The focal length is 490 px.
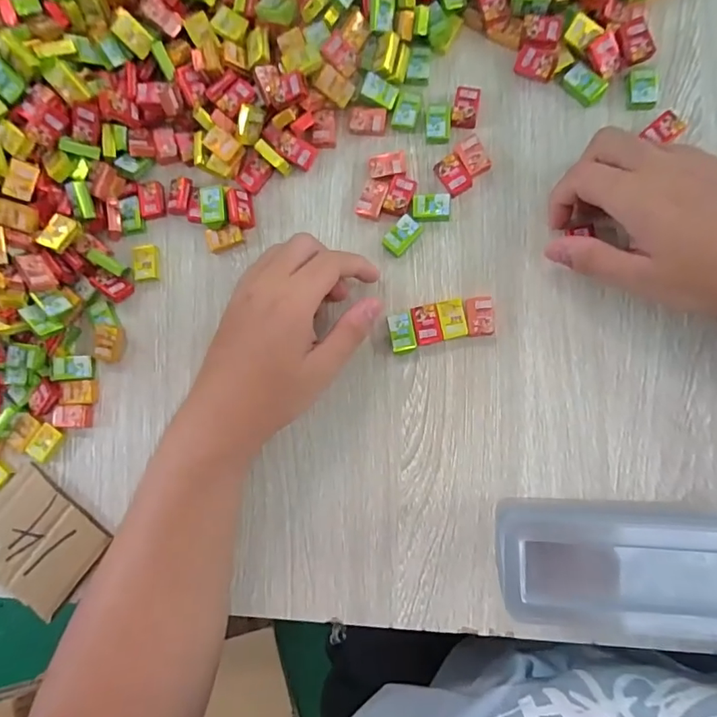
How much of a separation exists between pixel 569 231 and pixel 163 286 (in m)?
0.297

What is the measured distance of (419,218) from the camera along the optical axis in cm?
34.4

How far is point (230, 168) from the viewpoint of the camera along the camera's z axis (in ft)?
1.193

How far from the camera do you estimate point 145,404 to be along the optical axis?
37.4cm

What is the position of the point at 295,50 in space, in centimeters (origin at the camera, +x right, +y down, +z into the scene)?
(-4.3, -21.7, 35.5)

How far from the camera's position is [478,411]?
326mm

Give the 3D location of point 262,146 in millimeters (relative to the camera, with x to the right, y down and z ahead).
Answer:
(-67, -150, 357)

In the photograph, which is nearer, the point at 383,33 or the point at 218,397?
the point at 218,397

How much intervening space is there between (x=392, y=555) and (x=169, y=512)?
0.474ft

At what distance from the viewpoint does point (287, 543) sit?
34.1cm

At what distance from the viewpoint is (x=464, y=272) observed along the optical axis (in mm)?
340

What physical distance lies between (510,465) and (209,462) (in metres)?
0.191

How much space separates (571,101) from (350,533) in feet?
1.107

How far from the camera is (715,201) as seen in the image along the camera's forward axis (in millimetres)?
264

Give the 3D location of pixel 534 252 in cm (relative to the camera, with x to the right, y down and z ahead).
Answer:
(12.1, -7.2, 33.3)

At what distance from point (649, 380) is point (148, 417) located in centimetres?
35.2

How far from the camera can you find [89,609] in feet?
0.993

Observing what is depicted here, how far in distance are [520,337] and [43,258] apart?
343 mm

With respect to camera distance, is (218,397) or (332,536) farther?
(332,536)

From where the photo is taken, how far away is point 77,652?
29.9 cm
